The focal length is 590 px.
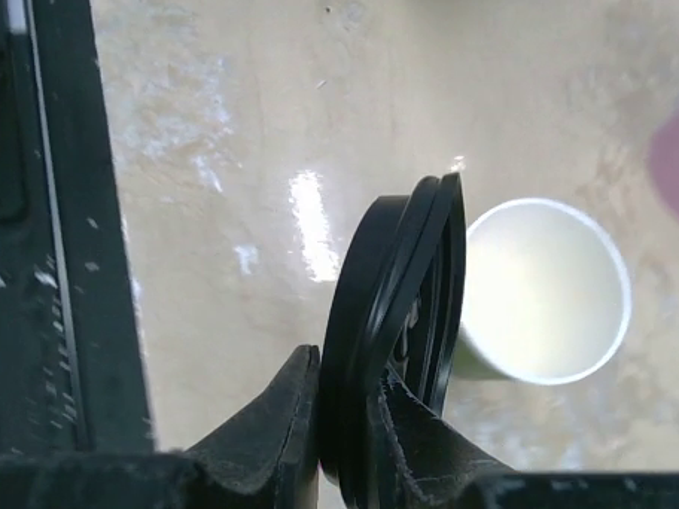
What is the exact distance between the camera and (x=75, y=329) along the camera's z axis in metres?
0.34

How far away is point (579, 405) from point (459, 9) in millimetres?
300

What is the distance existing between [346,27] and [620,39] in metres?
0.22

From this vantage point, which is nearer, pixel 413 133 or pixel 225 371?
pixel 225 371

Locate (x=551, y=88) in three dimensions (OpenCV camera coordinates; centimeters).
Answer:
(15.8, -12.3, 44.1)

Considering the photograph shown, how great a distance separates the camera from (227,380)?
13.45 inches

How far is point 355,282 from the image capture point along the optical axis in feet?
0.40

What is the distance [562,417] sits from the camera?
0.36 m

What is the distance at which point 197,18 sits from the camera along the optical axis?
0.41 meters

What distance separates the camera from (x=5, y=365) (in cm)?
32.2

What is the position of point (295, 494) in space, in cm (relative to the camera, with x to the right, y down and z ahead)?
(-0.6, 3.1, 7.4)

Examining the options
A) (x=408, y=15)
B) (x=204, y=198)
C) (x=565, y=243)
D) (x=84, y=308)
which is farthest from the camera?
(x=408, y=15)

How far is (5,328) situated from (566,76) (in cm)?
41.8

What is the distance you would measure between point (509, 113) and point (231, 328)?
250mm

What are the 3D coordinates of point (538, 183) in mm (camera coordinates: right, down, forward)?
(140, -49, 413)

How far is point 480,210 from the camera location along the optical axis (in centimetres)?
40.0

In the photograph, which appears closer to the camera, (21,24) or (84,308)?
(84,308)

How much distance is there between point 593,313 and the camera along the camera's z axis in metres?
0.27

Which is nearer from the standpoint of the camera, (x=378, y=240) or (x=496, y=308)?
(x=378, y=240)

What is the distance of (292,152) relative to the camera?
393 millimetres

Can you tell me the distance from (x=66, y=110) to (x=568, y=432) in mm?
379

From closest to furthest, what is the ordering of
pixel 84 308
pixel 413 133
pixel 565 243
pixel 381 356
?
pixel 381 356 → pixel 565 243 → pixel 84 308 → pixel 413 133

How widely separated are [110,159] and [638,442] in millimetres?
382
